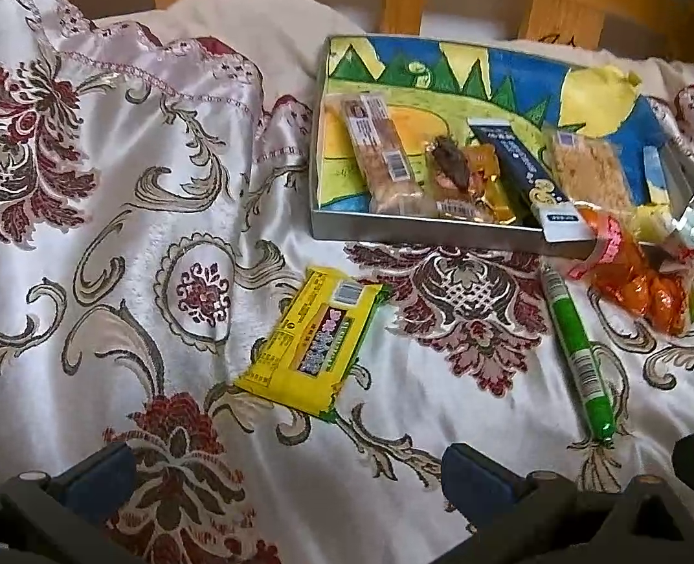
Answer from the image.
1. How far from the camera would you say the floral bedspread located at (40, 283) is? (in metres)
I'd estimate 0.251 m.
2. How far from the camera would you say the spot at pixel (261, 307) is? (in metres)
I'd estimate 0.311 m.
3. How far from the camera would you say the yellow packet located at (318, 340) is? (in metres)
I'd estimate 0.282 m.
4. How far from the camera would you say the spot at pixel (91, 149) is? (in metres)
I'd estimate 0.333 m.
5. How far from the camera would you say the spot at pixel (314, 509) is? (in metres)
I'd estimate 0.214 m.
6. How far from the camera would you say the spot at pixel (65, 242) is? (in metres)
I'd estimate 0.278 m.
